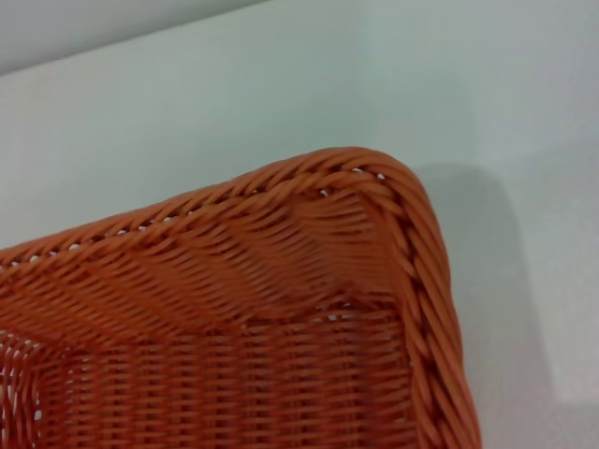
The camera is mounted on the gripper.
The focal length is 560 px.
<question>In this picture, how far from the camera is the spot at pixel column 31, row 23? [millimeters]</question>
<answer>406 millimeters</answer>
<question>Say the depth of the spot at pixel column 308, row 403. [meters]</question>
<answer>0.281 meters</answer>
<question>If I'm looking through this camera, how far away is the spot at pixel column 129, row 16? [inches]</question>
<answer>15.9 inches</answer>
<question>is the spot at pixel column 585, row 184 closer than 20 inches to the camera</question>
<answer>yep</answer>
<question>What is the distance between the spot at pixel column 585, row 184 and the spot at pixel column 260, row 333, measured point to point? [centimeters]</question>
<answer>17.9 centimeters</answer>
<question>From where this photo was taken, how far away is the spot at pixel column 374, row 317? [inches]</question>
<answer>11.1 inches</answer>
